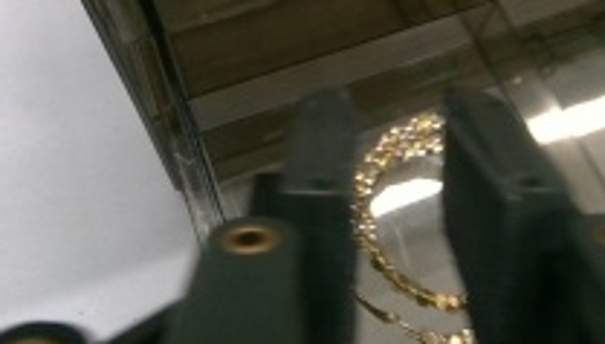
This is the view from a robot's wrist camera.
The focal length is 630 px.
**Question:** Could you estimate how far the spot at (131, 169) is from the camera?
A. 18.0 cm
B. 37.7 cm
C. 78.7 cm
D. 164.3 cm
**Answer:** A

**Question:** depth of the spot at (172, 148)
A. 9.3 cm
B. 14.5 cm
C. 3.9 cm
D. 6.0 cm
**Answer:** B

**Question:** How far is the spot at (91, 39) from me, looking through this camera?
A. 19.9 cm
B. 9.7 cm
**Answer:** A

